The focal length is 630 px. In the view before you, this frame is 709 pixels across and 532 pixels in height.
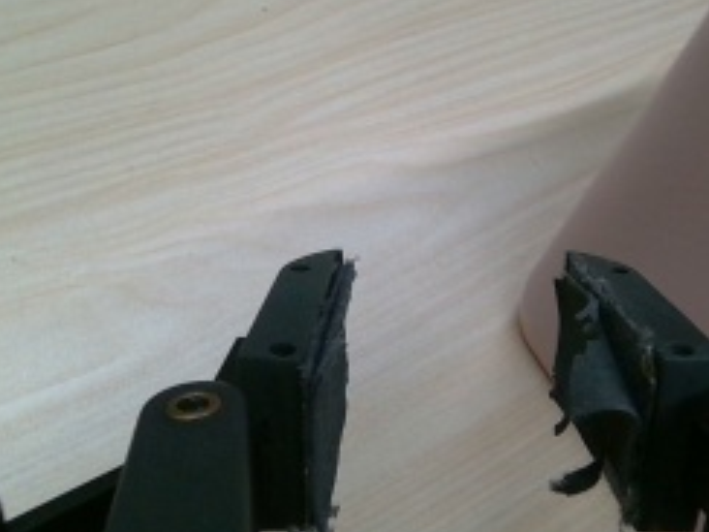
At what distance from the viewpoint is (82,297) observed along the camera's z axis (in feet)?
0.64

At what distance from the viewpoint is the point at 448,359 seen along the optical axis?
0.20m

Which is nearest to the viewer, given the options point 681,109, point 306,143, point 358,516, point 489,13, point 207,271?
point 681,109

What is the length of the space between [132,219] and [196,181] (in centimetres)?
2.5

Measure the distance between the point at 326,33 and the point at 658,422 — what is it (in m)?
0.23

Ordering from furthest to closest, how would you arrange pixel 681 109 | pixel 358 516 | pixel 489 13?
pixel 489 13, pixel 358 516, pixel 681 109

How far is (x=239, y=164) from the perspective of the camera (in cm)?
22.8

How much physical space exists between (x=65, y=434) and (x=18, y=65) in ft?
0.46

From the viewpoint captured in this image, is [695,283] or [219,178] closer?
[695,283]

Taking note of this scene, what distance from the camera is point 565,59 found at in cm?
28.2

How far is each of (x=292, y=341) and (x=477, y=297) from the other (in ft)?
0.46

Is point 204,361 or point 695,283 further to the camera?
point 204,361

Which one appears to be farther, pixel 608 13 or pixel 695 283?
pixel 608 13

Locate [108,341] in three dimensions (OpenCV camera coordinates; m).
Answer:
(-0.072, 0.022, 0.190)

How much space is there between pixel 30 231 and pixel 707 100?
0.19 meters

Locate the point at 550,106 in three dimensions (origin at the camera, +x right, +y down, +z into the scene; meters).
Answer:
(0.084, -0.068, 0.264)

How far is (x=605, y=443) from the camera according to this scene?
0.265 feet

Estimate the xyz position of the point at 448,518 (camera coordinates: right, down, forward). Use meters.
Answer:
(0.027, 0.071, 0.175)

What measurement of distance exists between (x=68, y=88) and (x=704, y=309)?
220 mm

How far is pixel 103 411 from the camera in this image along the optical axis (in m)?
0.18

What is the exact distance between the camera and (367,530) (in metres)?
0.17

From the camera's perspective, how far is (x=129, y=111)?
0.23m

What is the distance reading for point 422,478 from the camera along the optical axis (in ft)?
0.59
